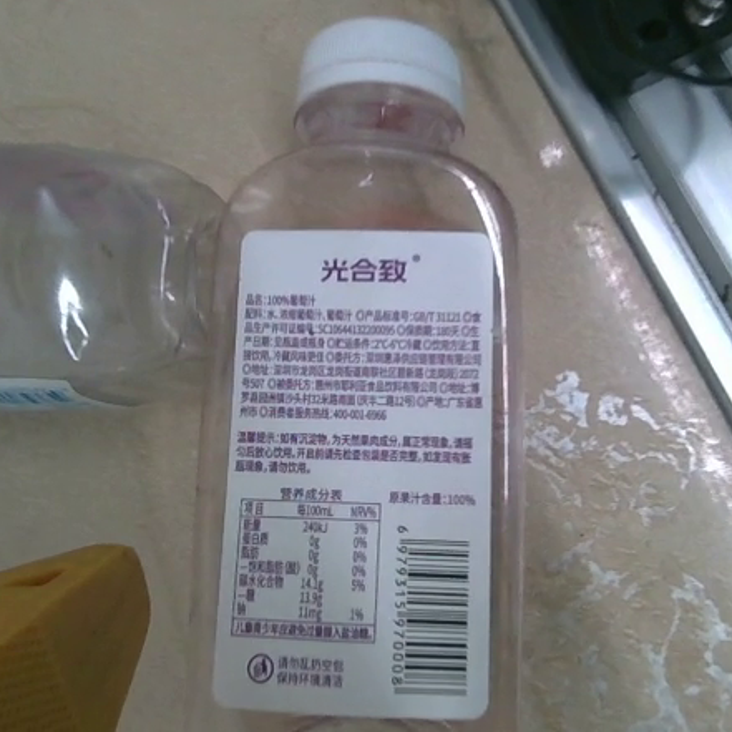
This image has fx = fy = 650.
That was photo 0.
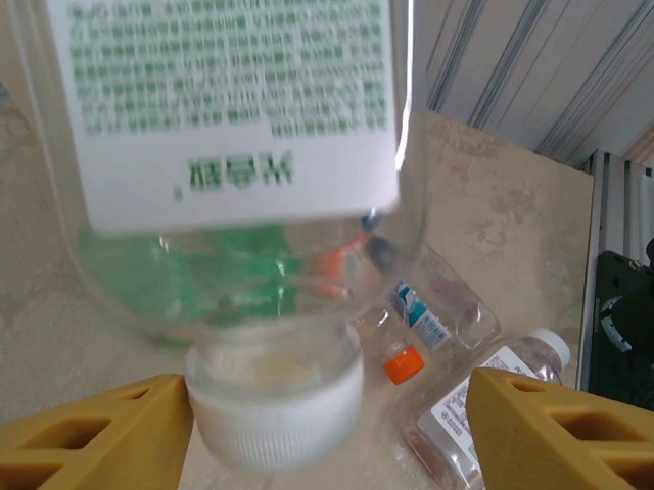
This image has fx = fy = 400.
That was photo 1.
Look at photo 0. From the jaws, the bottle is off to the left as seen in the photo.
